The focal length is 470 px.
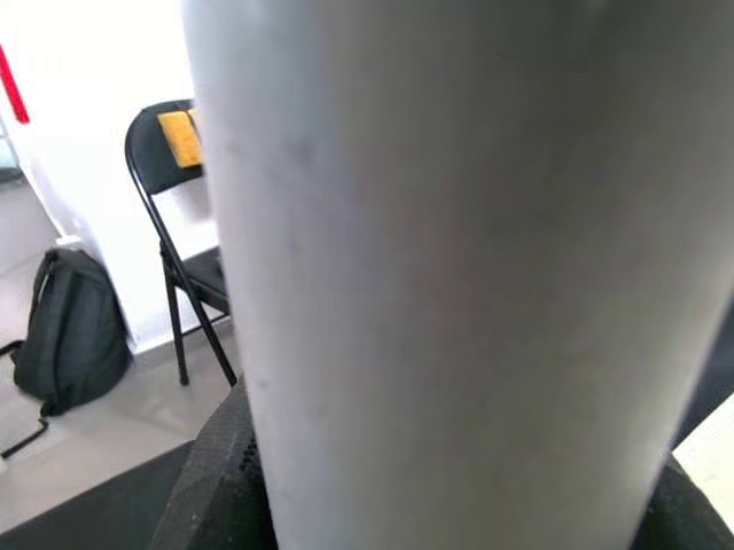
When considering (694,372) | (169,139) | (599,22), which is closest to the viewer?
(599,22)

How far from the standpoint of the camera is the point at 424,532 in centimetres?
6.2

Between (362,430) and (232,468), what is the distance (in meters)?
0.020

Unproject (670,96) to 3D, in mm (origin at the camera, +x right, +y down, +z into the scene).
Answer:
(27, -16, 40)

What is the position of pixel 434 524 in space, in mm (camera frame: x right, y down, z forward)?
(10, 33, 61)

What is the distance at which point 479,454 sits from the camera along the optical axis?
55 millimetres

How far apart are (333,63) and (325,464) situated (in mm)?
47

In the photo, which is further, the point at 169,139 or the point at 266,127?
the point at 169,139

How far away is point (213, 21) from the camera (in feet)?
0.141

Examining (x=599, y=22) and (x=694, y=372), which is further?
(x=694, y=372)

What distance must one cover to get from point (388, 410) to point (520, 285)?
0.021 m

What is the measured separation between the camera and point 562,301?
0.046 metres

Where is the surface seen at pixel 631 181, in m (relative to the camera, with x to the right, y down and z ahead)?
(0.025, -0.009, 0.042)

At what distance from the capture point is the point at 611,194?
0.042 m

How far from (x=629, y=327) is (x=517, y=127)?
2.5cm

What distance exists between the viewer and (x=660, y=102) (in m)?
0.040

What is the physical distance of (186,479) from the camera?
0.062 metres

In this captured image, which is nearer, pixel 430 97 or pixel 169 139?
pixel 430 97

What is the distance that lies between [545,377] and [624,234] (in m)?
0.017

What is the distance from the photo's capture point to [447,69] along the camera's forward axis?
0.039 meters

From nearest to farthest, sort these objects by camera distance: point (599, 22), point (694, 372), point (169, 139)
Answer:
point (599, 22), point (694, 372), point (169, 139)

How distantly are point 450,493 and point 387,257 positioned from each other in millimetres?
33

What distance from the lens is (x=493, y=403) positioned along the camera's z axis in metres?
0.051
